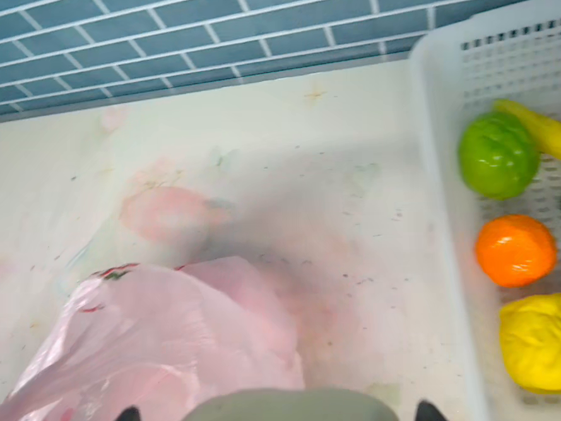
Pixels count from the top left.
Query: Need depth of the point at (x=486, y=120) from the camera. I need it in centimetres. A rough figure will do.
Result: 39 centimetres.
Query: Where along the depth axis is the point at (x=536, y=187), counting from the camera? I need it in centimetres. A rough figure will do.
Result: 42 centimetres.
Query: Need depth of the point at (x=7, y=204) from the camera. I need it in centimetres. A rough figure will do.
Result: 68 centimetres.
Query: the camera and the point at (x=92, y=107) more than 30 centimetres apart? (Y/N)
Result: Y.
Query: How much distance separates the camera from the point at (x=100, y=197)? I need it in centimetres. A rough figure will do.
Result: 62 centimetres.
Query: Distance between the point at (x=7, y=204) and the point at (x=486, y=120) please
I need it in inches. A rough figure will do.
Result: 28 inches.
